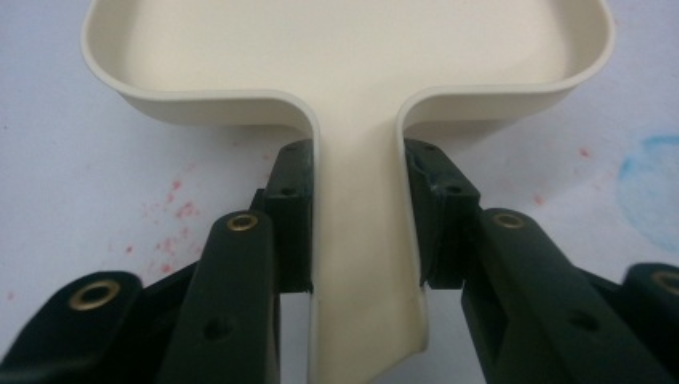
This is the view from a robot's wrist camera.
Query: How far away does pixel column 354, row 215 sit from the point where this was shot?
Result: Roughly 0.100 m from the viewpoint.
Query: Depth estimate for pixel column 316, row 244, please.
Result: That's 0.092 m.
Query: How far do you reckon pixel column 567, row 234 is from pixel column 316, row 244?
Result: approx 0.101 m
